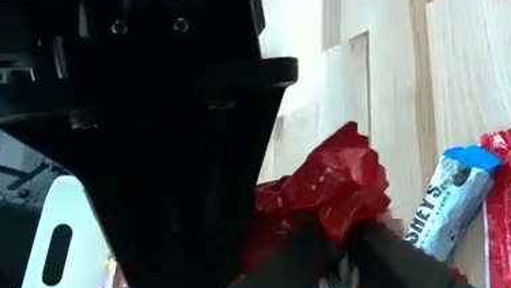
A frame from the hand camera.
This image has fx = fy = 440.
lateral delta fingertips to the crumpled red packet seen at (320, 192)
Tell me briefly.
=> It comes to 0.4 cm left.
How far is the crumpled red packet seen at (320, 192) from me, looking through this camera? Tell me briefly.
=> It's 10.8 cm away.
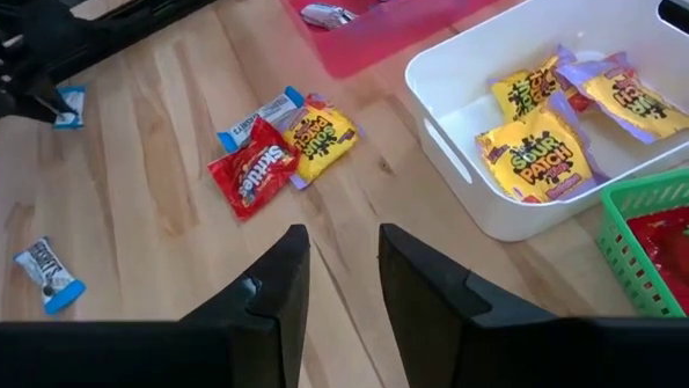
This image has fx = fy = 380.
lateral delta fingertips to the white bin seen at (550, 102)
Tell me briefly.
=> It comes to 16.6 cm right.
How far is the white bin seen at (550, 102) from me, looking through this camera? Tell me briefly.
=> It's 28.1 cm away.
